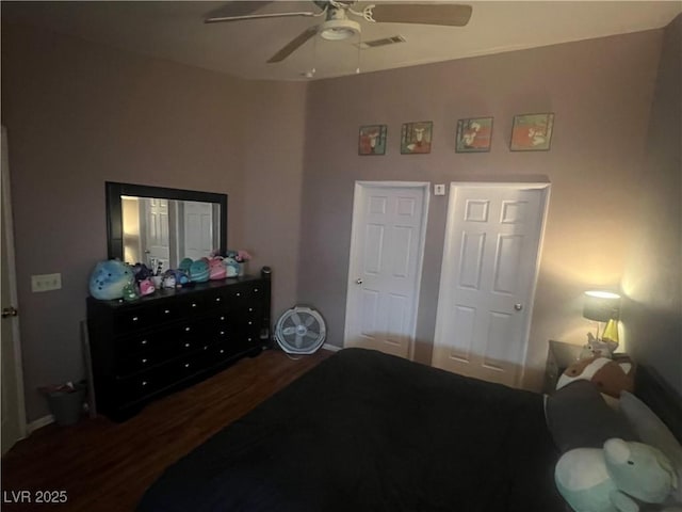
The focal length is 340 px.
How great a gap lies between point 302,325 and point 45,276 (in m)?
2.16

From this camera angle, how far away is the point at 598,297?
7.81 ft

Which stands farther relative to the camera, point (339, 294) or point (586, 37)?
point (339, 294)

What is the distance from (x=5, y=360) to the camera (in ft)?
7.00

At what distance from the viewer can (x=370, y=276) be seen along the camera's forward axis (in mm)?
3635

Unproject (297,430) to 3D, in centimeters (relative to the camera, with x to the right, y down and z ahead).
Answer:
(-19, 75, 147)

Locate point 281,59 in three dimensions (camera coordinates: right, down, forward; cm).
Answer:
(-40, -132, 230)

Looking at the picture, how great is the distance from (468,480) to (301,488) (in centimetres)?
62

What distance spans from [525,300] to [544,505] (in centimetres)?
200

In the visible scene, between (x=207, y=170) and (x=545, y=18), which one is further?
(x=207, y=170)

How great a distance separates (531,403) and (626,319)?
116 cm

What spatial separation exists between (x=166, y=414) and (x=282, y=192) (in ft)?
7.81

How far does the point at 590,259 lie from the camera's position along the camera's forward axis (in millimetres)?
2635

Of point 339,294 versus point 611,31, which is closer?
point 611,31

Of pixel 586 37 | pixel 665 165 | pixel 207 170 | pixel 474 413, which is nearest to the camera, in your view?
pixel 474 413

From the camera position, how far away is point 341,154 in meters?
3.61

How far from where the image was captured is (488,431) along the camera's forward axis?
1.57 meters

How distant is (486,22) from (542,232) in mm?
1597

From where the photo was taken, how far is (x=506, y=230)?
9.69 ft

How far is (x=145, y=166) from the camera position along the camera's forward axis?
2.88 meters

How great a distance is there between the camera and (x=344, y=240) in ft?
12.1

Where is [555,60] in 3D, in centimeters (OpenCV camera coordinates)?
(166, -151, 264)

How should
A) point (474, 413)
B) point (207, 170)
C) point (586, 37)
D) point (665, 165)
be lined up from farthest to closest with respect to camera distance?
point (207, 170), point (586, 37), point (665, 165), point (474, 413)
